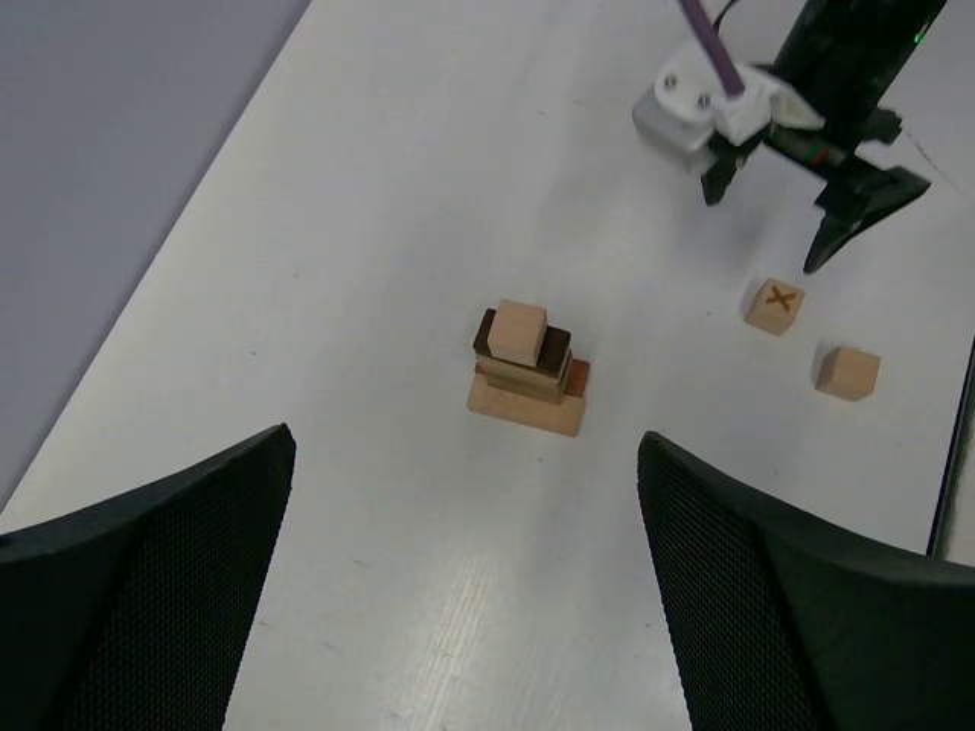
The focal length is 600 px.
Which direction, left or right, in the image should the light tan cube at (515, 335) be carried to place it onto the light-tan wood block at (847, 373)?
right
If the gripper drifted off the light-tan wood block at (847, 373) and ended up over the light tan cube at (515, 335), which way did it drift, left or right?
left
